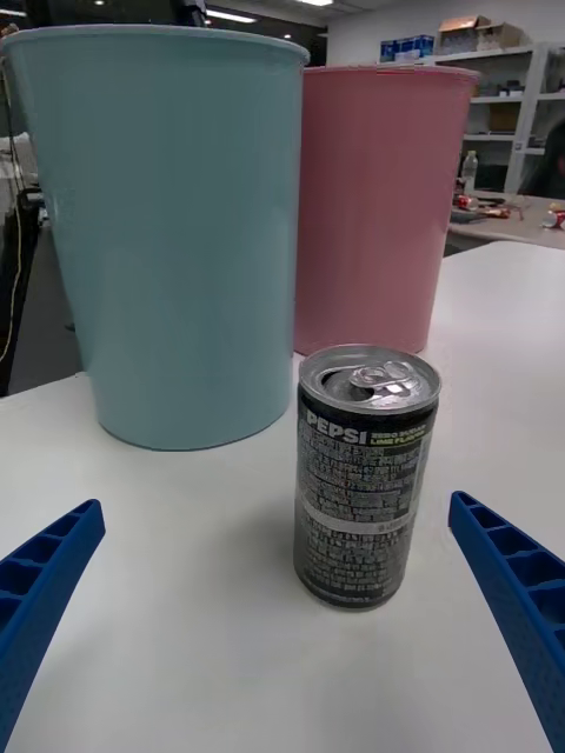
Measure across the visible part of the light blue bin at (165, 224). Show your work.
Physical span ≈ 22.7 cm
Edge pixels: (134, 445), (156, 24)
Apparent span = √((156 − 134)² + (445 − 24)²) = 422 px
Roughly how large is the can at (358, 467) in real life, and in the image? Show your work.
Physical span ≈ 11.2 cm
Edge pixels: (341, 607), (374, 346)
Apparent span = √((374 − 341)² + (607 − 346)²) = 263 px
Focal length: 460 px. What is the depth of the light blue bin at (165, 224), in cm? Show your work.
Distance = focal length × physical span / apparent span = 460 × 22.7 / 422 = 24.7 cm
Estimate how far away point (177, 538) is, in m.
0.235
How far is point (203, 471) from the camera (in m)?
0.284
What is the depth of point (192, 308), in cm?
25.4
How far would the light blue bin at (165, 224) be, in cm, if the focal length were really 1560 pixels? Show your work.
Distance = focal length × physical span / apparent span = 1560 × 22.7 / 422 = 83.9 cm
